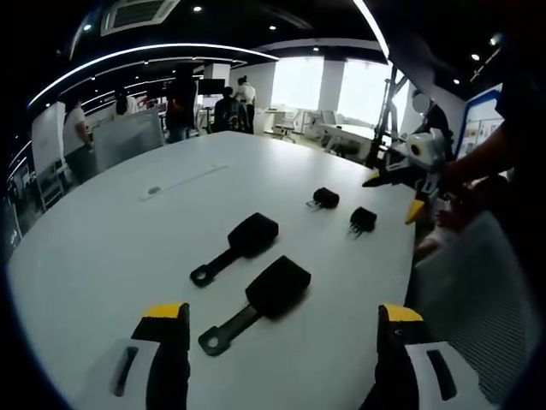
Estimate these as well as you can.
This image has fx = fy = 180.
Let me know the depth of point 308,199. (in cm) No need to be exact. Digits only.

42

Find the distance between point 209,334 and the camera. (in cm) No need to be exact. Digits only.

16

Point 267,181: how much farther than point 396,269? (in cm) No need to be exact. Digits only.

24

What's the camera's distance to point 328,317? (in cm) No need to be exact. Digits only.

19

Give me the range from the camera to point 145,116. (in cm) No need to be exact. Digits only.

77

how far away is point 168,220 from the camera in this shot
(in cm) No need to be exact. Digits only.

33

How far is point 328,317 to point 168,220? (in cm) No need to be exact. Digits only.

34

